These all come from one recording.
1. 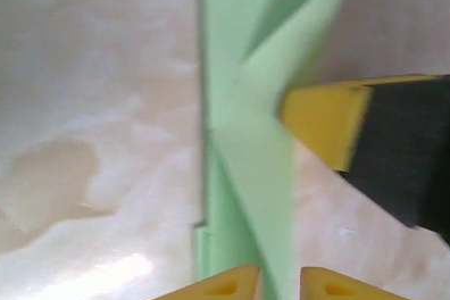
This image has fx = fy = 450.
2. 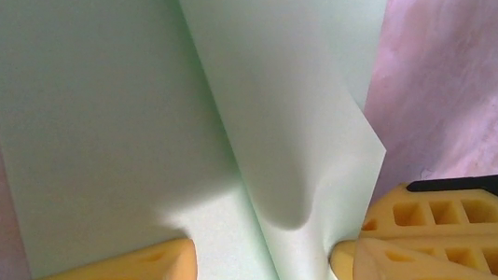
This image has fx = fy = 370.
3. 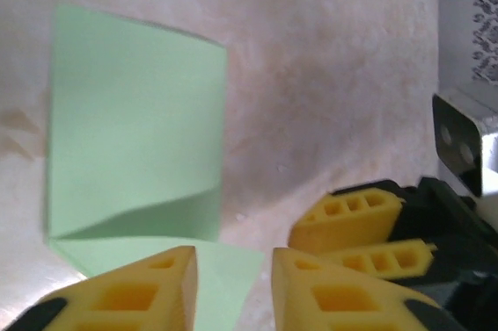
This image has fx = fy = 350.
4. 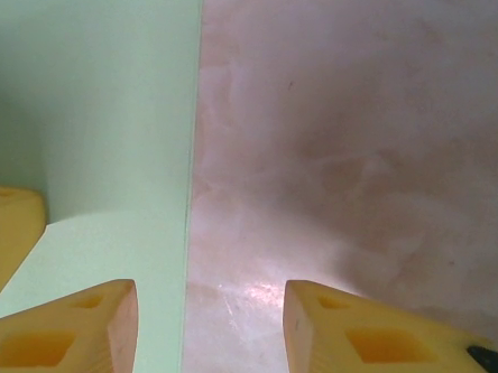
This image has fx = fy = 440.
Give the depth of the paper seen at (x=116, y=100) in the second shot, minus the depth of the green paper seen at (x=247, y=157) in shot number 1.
-111 millimeters
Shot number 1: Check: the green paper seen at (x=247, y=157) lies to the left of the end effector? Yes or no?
yes
